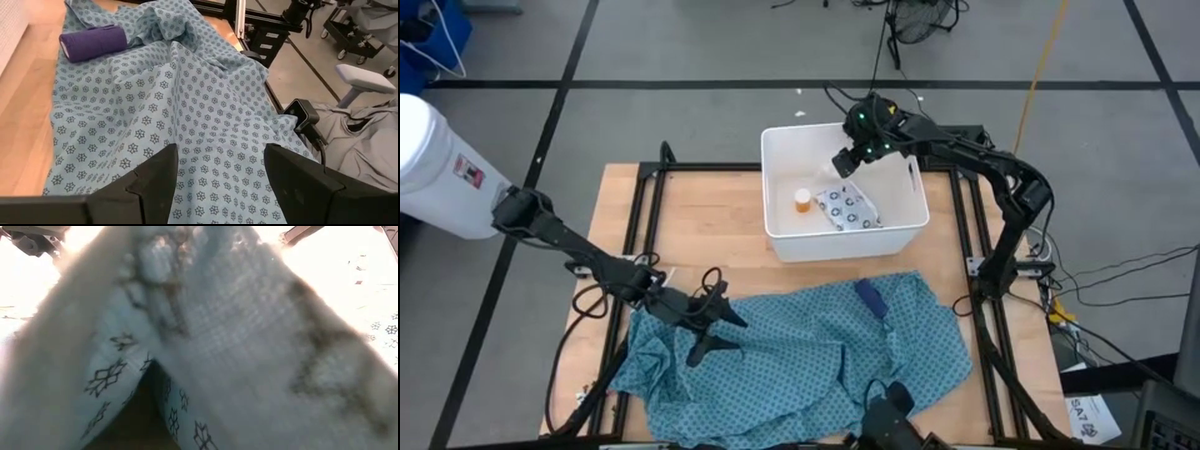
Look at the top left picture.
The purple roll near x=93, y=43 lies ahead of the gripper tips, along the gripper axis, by 269 mm.
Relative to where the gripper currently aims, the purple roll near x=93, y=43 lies 196 mm to the left and 53 mm up.
